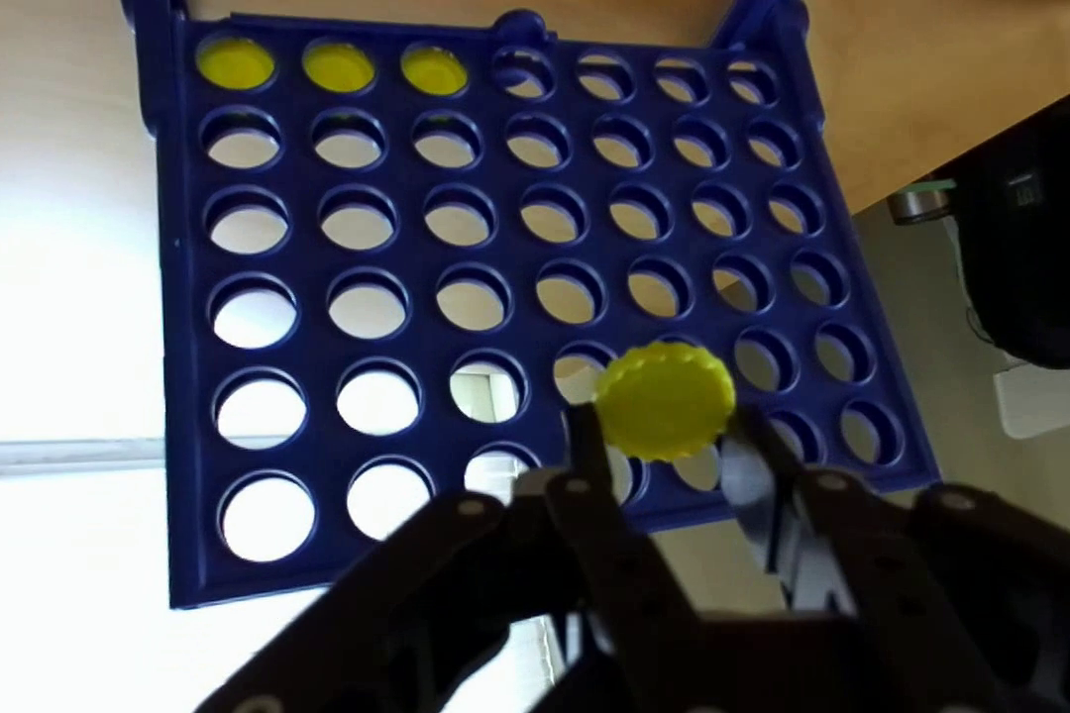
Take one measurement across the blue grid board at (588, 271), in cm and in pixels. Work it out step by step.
Actual size: about 25.7 cm
Opposite edges: (163, 303), (858, 252)
Size in the image = sqrt((858 - 163)^2 + (303 - 252)^2) = 697 px
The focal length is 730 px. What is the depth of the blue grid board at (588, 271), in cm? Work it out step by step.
Distance from the camera = focal length * actual size / size in the image = 730 * 25.7 / 697 = 26.9 cm
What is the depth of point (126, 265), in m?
0.486
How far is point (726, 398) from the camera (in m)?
0.164
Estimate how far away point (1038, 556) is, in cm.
10.5
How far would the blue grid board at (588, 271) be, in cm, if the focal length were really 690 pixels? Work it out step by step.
Distance from the camera = focal length * actual size / size in the image = 690 * 25.7 / 697 = 25.4 cm
